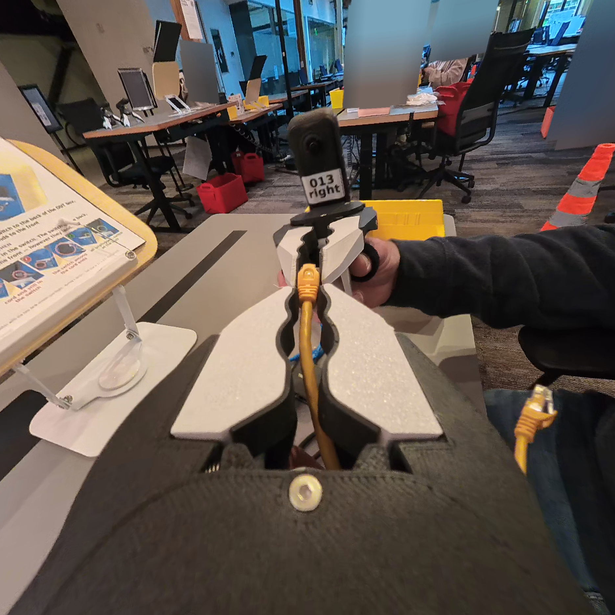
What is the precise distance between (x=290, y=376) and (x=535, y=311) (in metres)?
0.345

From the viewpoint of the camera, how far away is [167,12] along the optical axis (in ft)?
16.521

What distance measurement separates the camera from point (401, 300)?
305 millimetres

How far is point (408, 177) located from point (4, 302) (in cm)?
308.2

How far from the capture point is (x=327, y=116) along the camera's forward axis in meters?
0.221

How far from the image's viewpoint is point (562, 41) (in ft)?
14.784

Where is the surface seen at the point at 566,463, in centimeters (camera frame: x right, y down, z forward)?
(27.4, 16.5, 27.8)

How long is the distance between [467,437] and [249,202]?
321.9 centimetres

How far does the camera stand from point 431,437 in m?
0.062

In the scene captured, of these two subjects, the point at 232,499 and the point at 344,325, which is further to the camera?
the point at 344,325

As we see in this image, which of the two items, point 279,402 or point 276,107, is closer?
point 279,402

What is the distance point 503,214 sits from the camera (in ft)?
6.813

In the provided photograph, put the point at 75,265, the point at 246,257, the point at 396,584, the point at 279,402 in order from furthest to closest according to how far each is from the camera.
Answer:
1. the point at 246,257
2. the point at 75,265
3. the point at 279,402
4. the point at 396,584

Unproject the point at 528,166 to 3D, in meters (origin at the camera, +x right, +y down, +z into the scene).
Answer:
(2.292, -1.465, 2.747)

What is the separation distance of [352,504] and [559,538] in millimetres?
349

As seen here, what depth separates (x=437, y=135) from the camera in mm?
2099

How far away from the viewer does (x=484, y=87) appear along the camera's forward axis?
6.025 ft

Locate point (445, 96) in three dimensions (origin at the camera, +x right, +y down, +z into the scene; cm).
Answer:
(100.9, -153.3, 193.4)

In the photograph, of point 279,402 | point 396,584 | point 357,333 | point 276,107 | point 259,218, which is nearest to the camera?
point 396,584

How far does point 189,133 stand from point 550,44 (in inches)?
253.34

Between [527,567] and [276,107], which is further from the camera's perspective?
[276,107]

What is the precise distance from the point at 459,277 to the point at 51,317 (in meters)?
0.451

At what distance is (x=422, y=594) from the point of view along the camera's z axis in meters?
0.038
